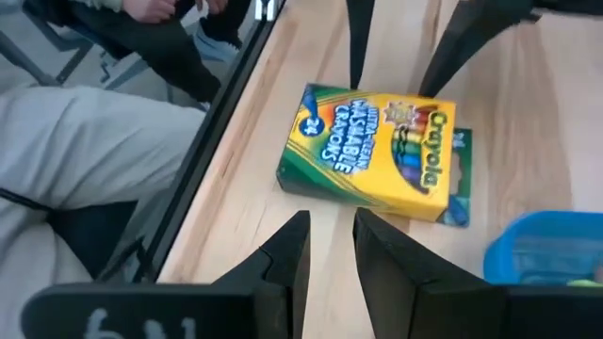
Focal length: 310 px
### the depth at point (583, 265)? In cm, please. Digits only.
15.9

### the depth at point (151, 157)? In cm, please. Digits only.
53.2

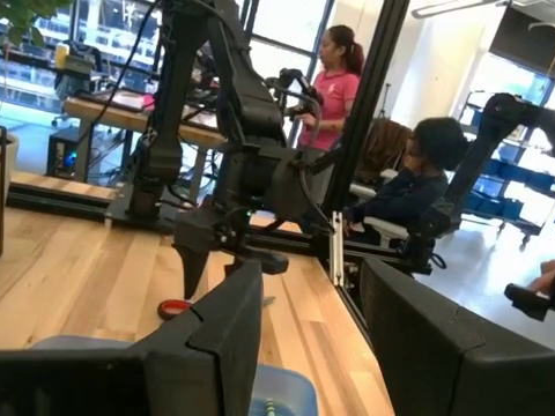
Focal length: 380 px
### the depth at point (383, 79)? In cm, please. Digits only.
69.3

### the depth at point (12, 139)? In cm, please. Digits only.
54.9

